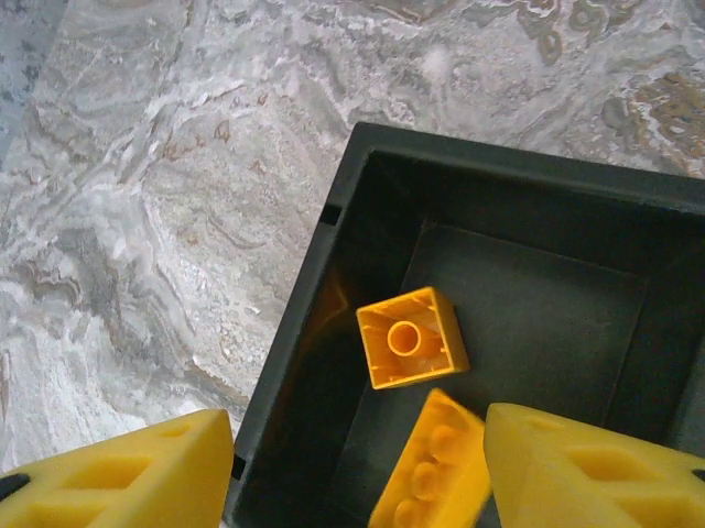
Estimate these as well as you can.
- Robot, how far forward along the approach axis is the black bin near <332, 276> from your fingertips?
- Something like 6.3 cm.
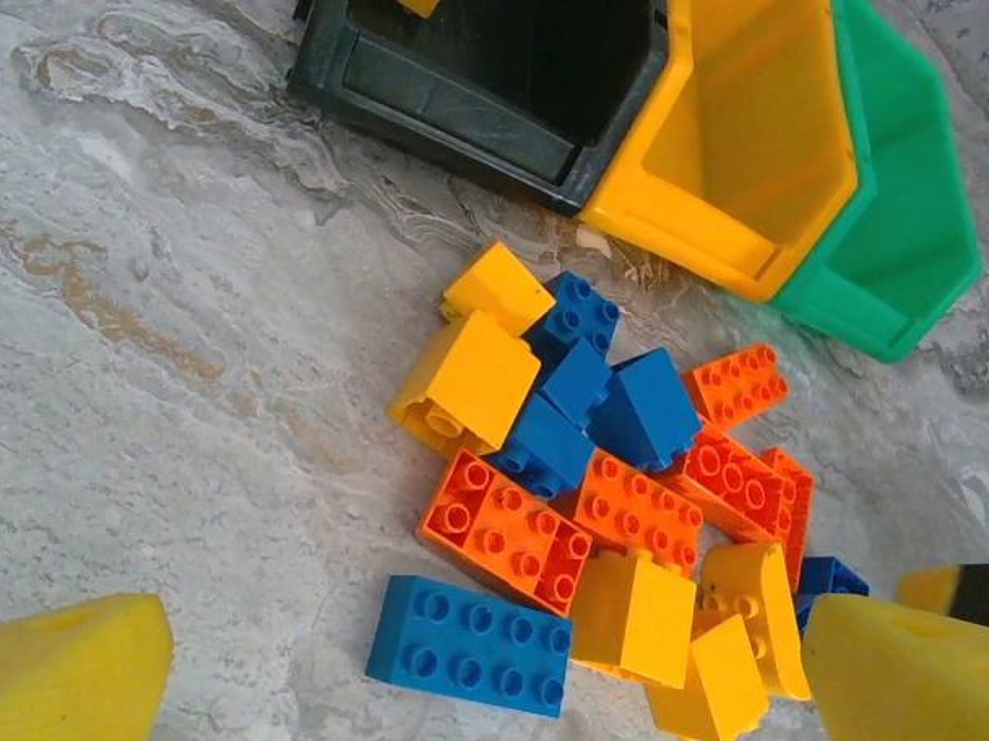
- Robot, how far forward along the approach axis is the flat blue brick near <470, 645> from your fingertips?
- Something like 7.6 cm.
